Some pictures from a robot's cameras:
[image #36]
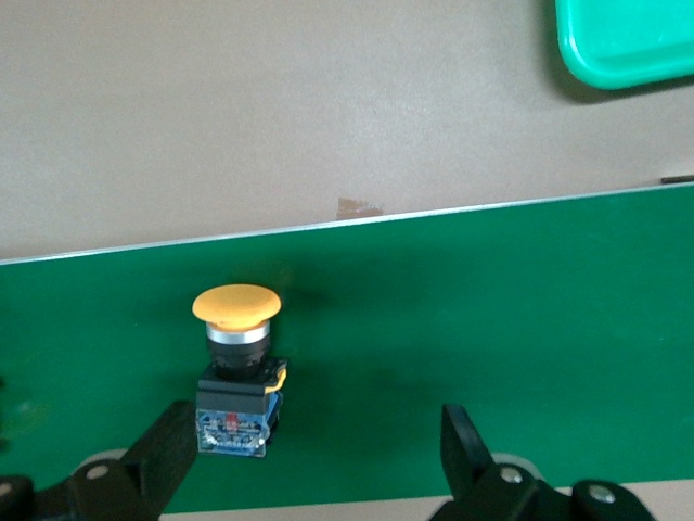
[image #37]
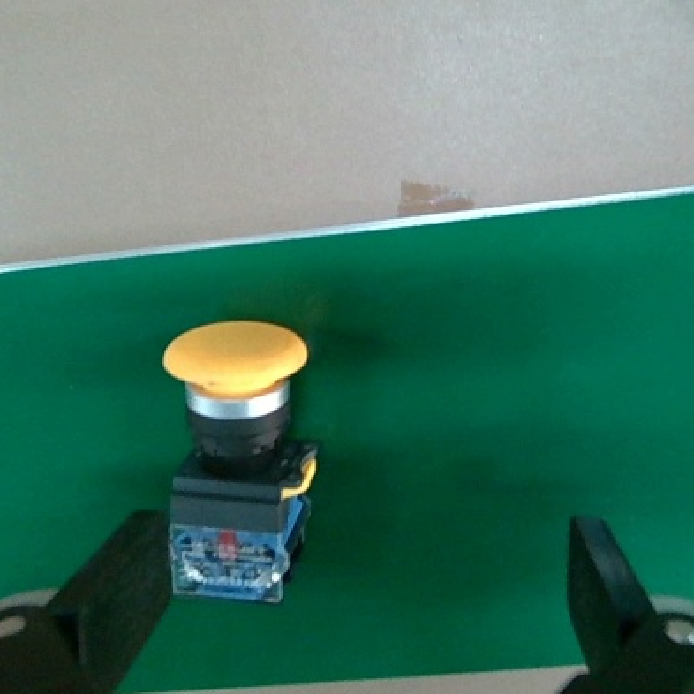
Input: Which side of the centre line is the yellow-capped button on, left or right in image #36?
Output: Left
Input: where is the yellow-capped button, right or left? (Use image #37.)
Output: Left
